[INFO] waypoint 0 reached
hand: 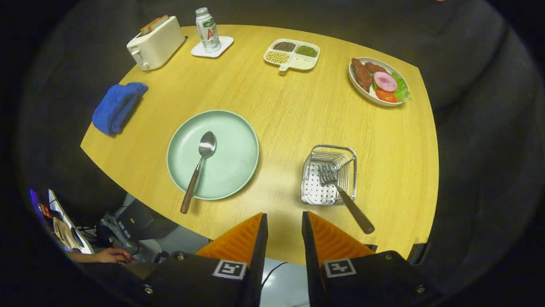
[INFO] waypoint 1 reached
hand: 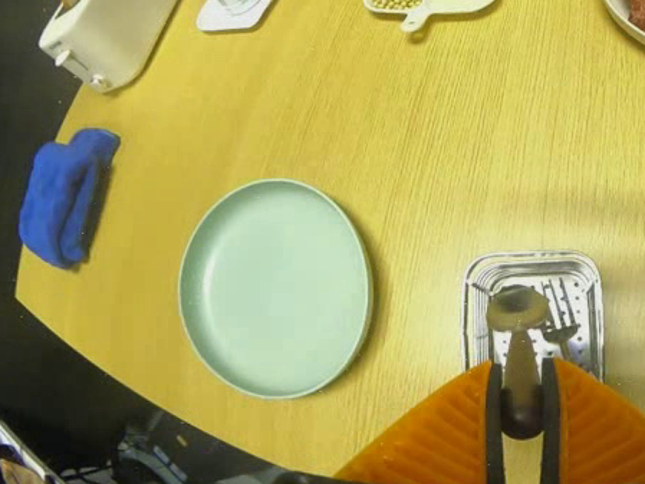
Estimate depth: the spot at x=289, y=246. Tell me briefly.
0.425 metres or so.
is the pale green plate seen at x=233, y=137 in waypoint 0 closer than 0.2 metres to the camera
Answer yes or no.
no
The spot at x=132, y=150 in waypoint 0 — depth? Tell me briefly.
0.384 metres, roughly.
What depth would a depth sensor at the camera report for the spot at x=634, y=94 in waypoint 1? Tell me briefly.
0.306 metres, roughly.
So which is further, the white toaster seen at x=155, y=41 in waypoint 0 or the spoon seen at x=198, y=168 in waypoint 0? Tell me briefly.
The white toaster, by depth.
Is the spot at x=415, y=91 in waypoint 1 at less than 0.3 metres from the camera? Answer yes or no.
no
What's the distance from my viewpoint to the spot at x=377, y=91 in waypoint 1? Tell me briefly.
Approximately 0.433 metres.
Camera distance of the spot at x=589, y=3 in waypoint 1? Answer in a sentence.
That's 0.346 metres.
